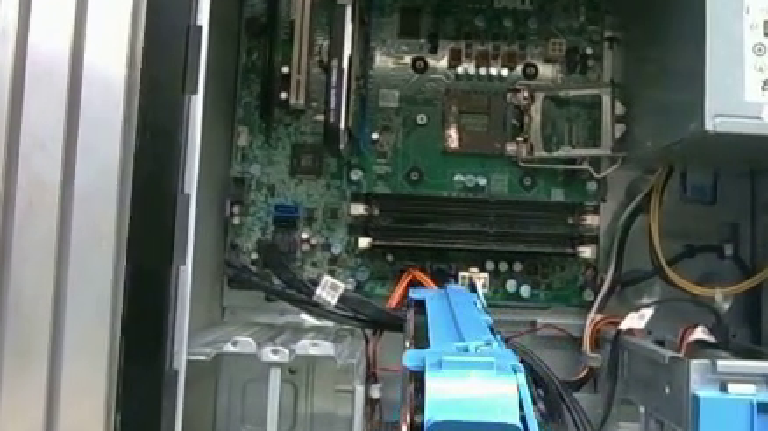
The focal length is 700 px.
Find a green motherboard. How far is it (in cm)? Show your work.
Location: (391, 155)
Edge pixels: (237, 103), (607, 141)
Span in pixels = sqrt((607 - 237)^2 + (141 - 103)^2) = 372 px
Real span: about 24.2 cm
Depth = focal length * real span / span in pixels = 700 * 24.2 / 372 = 45.5 cm
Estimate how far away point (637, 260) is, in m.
0.464
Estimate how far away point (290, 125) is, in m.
0.460
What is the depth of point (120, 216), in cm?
47.2
